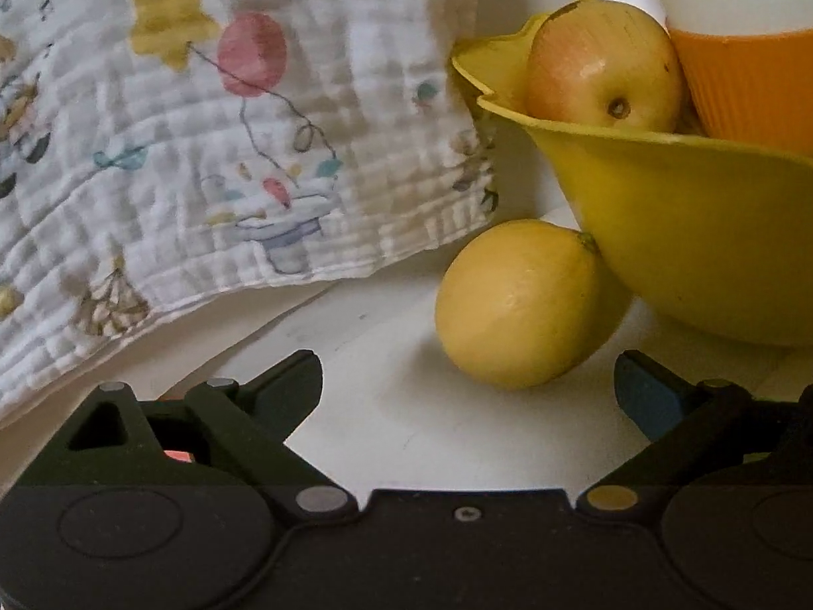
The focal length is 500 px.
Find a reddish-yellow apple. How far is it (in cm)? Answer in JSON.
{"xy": [602, 64], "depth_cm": 14.0}
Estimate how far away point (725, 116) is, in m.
0.133
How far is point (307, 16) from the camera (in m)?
0.141
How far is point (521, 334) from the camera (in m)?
0.154
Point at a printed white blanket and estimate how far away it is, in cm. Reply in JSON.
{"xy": [165, 44], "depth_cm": 12.6}
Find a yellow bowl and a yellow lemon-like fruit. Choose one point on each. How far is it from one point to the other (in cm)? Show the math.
Yellow bowl: pixel (761, 237), depth ≈ 9.8 cm
Yellow lemon-like fruit: pixel (519, 304), depth ≈ 15.2 cm
Offset across the image ≈ 5.4 cm
Depth offset = 15.2 − 9.8 = 5.4 cm
Distance = √(offset across the image² + depth offset²) = √(5.4² + 5.4²) = 7.6 cm
